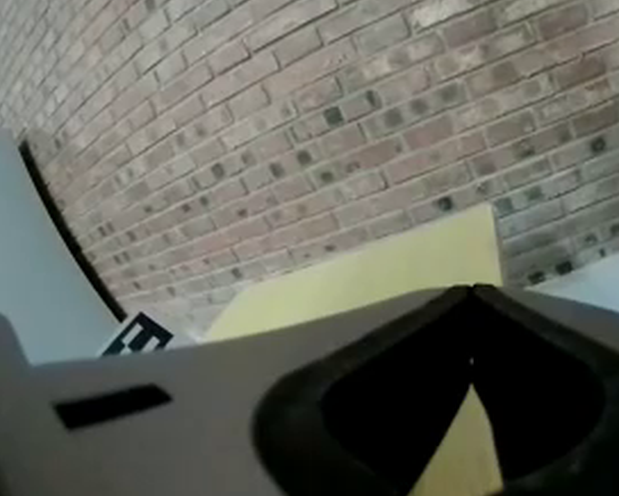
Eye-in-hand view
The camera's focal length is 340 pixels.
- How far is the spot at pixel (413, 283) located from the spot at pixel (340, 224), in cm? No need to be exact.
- The distance is about 44 centimetres.
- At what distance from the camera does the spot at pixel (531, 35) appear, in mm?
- Close to 472 millimetres.
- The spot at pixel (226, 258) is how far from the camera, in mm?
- Somewhere near 1163 millimetres.
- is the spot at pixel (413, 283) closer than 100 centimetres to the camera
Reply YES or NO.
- YES
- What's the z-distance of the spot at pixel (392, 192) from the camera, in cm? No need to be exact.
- About 80 centimetres from the camera.
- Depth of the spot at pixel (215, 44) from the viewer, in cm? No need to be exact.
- I'd estimate 78 centimetres.
